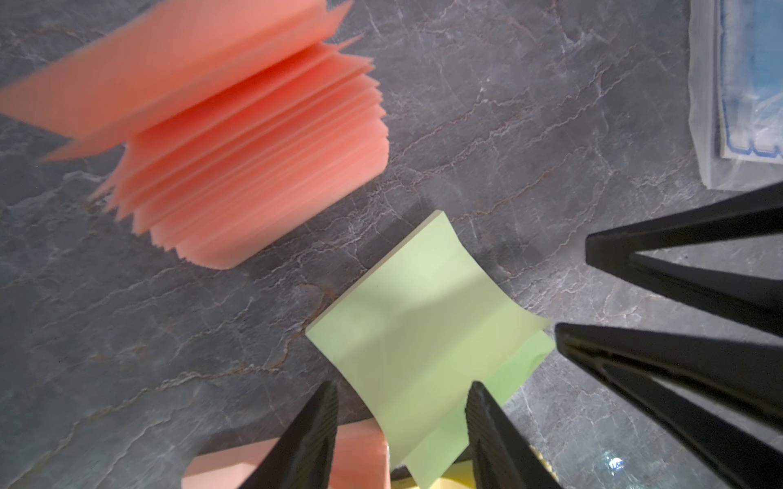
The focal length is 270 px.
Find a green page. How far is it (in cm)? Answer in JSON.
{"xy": [425, 330], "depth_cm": 12.8}
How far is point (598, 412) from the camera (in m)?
0.149
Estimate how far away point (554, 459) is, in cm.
14.3
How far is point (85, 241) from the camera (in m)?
0.104
